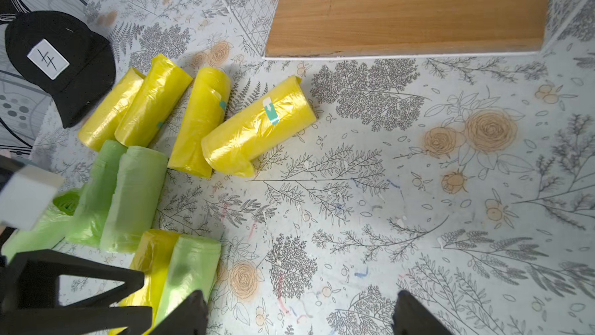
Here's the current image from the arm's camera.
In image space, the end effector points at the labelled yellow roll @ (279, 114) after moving up.
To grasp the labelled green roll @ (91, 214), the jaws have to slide left.
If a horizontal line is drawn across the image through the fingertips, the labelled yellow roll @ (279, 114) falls above it.
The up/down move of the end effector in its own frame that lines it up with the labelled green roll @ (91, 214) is 10.1 cm down.
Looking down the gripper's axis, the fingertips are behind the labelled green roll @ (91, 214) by 19.7 cm.
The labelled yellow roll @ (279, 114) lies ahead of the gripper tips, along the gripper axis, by 17.5 cm.
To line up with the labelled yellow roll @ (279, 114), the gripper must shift left.
